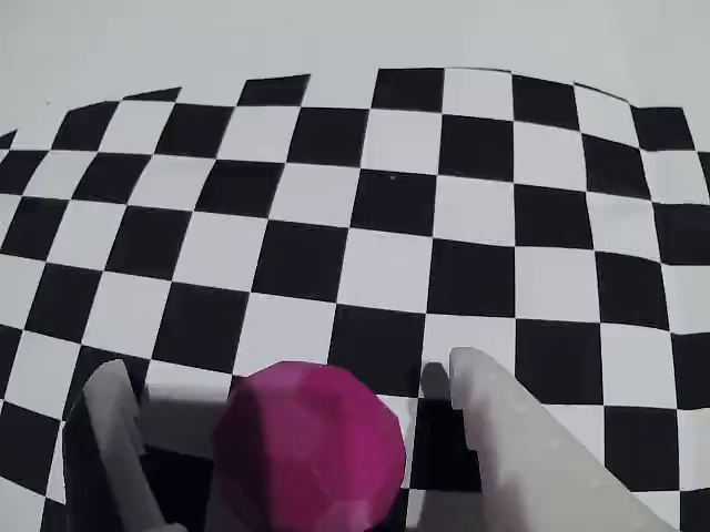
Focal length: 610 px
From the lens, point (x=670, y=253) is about 14.6 cm away.
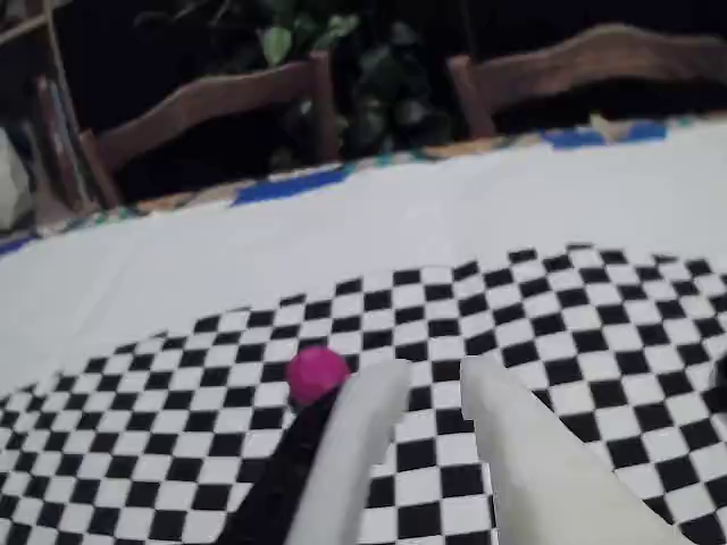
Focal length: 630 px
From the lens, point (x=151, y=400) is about 34.6 cm away.
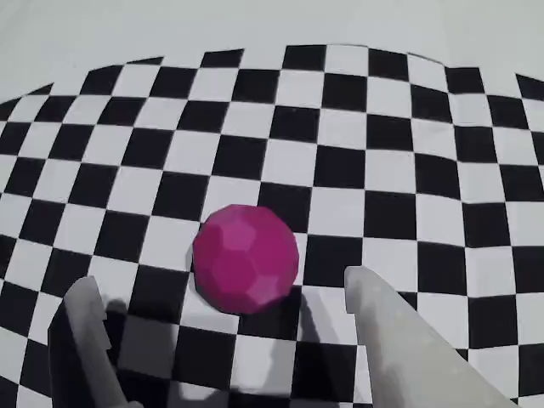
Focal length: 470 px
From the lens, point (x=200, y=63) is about 21.4 cm away.
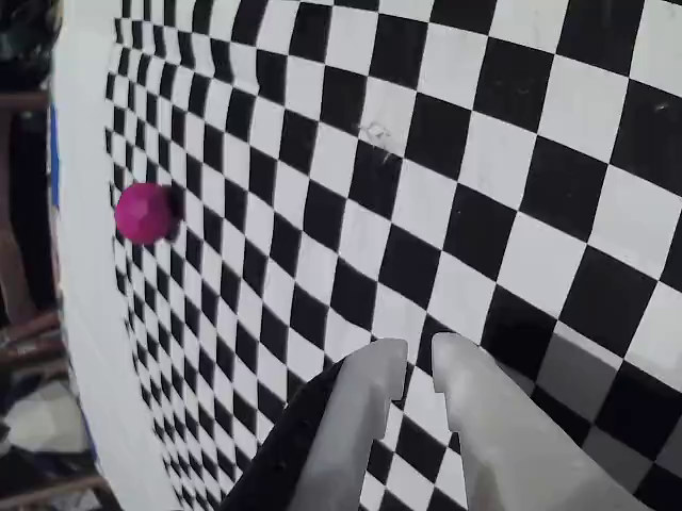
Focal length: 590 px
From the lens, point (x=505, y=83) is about 13.7 cm away.
